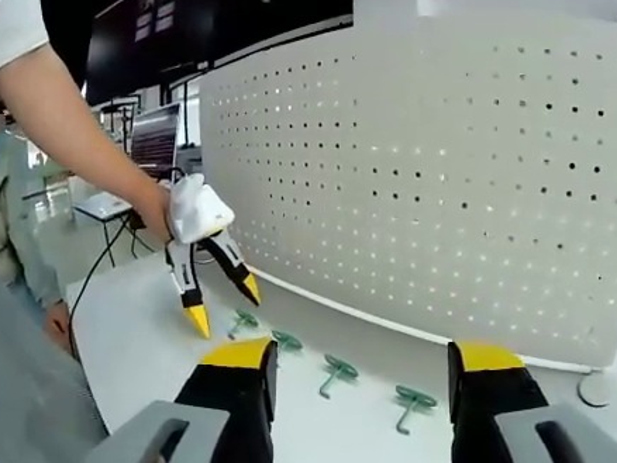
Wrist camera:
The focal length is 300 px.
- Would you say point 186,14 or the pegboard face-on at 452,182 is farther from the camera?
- point 186,14
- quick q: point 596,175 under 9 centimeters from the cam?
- nope
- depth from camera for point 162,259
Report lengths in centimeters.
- 61.3 centimeters
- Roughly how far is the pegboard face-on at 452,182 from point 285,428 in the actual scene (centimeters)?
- 29.0 centimeters
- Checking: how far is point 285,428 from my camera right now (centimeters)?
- 23.9 centimeters
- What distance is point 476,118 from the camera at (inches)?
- 9.0 inches
